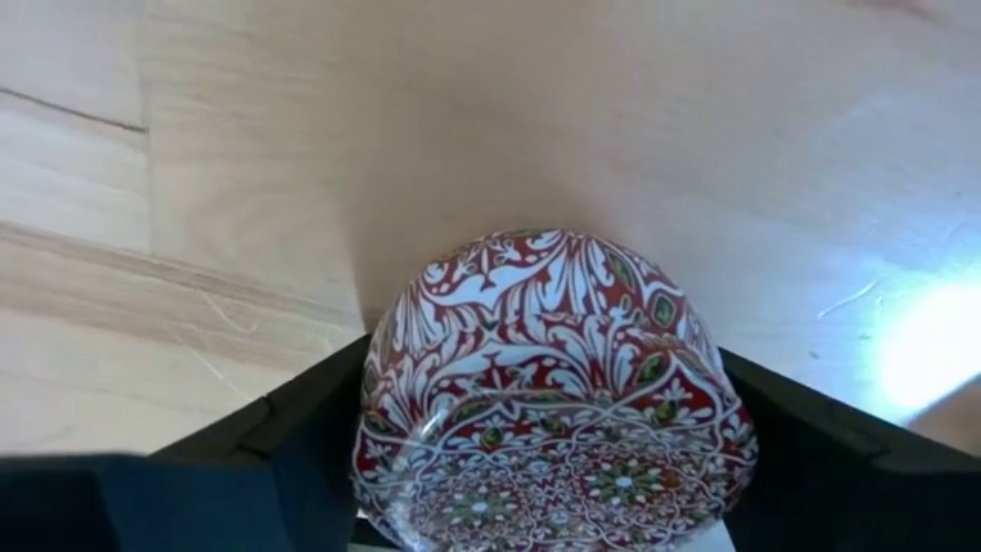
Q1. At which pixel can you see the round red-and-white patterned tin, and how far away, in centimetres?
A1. (549, 384), 7 centimeters

